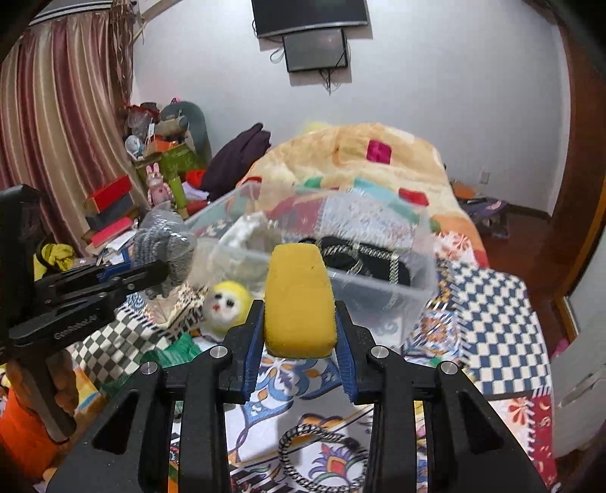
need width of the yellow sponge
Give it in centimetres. 3.3 cm
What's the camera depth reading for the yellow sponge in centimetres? 11.0 cm
